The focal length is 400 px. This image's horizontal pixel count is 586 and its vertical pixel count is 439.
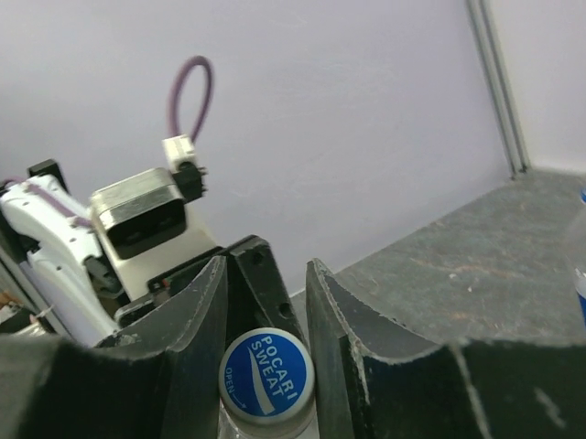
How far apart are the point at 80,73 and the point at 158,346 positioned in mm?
740

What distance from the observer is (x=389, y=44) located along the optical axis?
0.77 meters

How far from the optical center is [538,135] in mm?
811

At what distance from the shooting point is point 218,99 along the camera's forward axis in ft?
2.39

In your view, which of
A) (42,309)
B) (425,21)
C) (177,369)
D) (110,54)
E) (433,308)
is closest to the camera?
(177,369)

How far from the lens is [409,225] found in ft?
2.90

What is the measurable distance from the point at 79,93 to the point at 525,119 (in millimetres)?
858

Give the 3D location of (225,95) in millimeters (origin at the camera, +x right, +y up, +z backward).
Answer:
(-126, 230, -729)

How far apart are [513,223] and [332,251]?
341mm

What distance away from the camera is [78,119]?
0.68 metres

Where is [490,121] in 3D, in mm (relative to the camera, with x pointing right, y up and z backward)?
(420, 210, -863)

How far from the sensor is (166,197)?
0.634 feet

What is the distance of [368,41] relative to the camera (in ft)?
2.51

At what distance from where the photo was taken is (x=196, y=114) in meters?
0.73

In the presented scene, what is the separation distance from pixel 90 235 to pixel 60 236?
30 mm

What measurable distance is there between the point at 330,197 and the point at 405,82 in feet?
0.89

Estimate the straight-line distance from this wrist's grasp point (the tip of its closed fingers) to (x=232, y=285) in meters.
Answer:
0.09

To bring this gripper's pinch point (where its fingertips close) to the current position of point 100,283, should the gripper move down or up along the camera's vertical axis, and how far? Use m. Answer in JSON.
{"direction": "down", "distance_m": 0.038}

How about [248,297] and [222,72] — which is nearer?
[248,297]

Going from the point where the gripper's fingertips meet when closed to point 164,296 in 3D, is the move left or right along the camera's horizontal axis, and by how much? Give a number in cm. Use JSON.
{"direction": "left", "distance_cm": 6.2}

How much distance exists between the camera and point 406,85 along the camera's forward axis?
2.632 ft

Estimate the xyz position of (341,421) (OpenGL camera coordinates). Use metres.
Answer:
(0.010, -0.043, -0.083)

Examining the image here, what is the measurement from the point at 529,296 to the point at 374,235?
0.38 metres

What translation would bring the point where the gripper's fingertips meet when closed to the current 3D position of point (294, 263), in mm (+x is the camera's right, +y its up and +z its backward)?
(11, -77, -694)

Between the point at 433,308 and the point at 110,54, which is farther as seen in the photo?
the point at 110,54

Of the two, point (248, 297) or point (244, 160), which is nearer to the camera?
point (248, 297)

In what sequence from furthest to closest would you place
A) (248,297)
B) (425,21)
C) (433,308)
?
1. (425,21)
2. (433,308)
3. (248,297)
